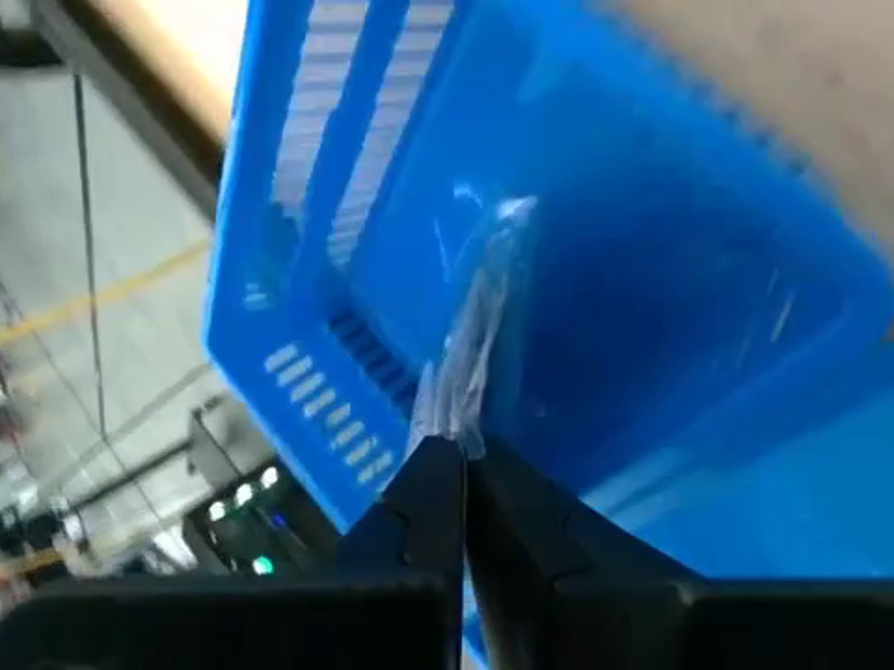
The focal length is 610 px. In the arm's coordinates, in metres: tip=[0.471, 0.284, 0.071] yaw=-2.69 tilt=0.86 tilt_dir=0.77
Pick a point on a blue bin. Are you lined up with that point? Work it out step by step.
Blue bin: at (675, 280)
Where the gripper would land if lowered vertically: (630, 327)
Gap right in the picture: about 0.007 m
Gap up in the picture: about 0.014 m
Picture right, in the arm's axes = (cos(yaw), sin(yaw)) = (cos(-2.69), sin(-2.69)) = (-0.900, -0.436)
Picture up, in the arm's axes = (-sin(yaw), cos(yaw)) = (0.436, -0.900)
Move = gap right * picture right + gap up * picture up = 0.007 * (-0.900, -0.436) + 0.014 * (0.436, -0.900) = (0.000, -0.016) m
New position = tip + move = (0.471, 0.284) + (0.000, -0.016) = (0.471, 0.268) m
Distance to move = sqrt(0.000^2 + (-0.016)^2) = 0.016 m
Lined up (within 0.02 m)? 0.016 < 0.02, so yes
